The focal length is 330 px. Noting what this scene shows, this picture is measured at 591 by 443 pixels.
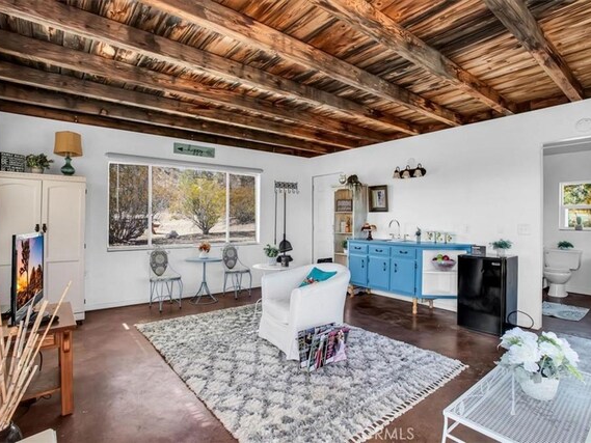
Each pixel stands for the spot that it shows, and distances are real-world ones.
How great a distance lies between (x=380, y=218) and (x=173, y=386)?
163 inches

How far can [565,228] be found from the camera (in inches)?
221

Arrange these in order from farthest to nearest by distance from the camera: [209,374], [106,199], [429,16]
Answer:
[106,199] → [209,374] → [429,16]

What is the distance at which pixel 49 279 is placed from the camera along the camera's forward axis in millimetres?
3995

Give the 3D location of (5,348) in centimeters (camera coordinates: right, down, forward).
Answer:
(-120, 52, 138)

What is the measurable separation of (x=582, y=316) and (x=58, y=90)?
6.87 meters

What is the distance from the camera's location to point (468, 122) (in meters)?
4.51

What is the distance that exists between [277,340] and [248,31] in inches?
106

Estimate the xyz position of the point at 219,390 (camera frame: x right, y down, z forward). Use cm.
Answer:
(-58, 129, 251)

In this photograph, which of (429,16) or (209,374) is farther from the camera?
(209,374)

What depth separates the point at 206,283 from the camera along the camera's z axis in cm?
553

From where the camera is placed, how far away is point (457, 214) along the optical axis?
15.3 ft

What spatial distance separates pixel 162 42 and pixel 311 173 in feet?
15.1

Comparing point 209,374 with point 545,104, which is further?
point 545,104

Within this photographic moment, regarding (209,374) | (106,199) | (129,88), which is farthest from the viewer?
(106,199)

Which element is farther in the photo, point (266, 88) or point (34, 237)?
point (266, 88)

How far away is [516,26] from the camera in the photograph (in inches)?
84.2

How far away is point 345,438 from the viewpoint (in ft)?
6.44

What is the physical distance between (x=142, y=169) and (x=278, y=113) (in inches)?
95.4

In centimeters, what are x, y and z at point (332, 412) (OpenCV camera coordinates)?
(25, 129, 221)

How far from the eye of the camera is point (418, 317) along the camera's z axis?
172 inches

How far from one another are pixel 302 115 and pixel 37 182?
3.28 metres

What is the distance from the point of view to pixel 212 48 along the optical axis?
2.76 m
